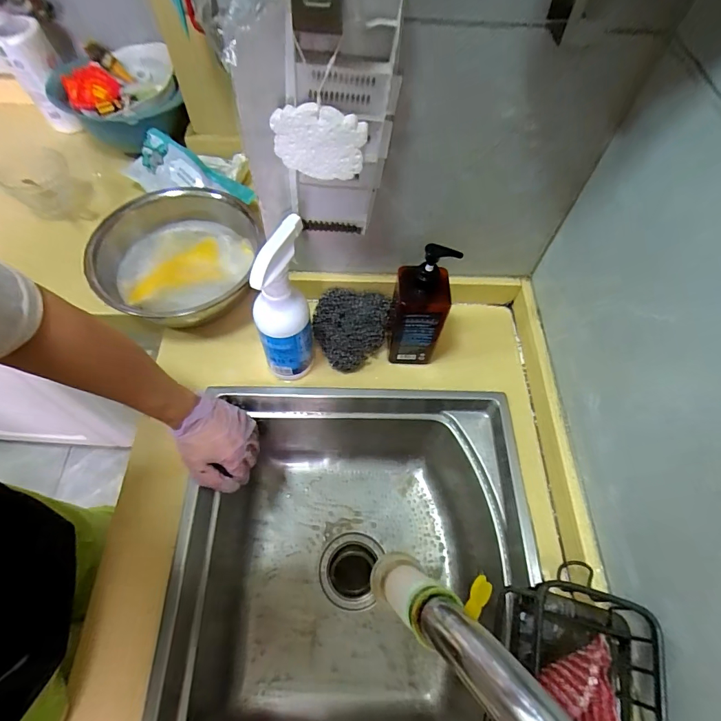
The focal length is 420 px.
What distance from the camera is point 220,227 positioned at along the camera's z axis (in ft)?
2.268

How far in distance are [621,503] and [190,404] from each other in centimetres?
49.8

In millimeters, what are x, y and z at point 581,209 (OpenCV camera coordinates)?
(271, -185, 514)

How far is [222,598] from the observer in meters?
0.624

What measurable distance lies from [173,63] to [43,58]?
262 mm

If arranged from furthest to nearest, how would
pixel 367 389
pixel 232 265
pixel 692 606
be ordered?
pixel 232 265, pixel 367 389, pixel 692 606

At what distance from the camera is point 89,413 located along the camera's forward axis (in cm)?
102.0

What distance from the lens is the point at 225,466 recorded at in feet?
1.723

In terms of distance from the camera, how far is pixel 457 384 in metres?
0.602

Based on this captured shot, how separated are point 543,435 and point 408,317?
0.249 meters

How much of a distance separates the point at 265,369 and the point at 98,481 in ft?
3.036

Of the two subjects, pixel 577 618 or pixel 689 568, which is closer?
pixel 689 568

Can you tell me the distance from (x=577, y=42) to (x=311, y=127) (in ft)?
0.785

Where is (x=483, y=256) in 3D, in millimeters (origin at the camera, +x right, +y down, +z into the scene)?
(179, -151, 612)

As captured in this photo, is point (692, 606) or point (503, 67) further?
point (503, 67)

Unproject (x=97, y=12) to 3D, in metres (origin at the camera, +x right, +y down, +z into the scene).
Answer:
(-0.466, -0.618, 0.743)

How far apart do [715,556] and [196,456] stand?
0.510m

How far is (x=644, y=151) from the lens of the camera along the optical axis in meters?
0.394

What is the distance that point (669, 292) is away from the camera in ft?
1.263

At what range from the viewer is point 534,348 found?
61.5 cm

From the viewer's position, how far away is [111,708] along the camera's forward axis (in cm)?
47.9

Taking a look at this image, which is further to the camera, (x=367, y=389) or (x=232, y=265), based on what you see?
(x=232, y=265)

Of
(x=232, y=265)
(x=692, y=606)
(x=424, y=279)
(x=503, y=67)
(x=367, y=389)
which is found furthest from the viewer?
(x=232, y=265)
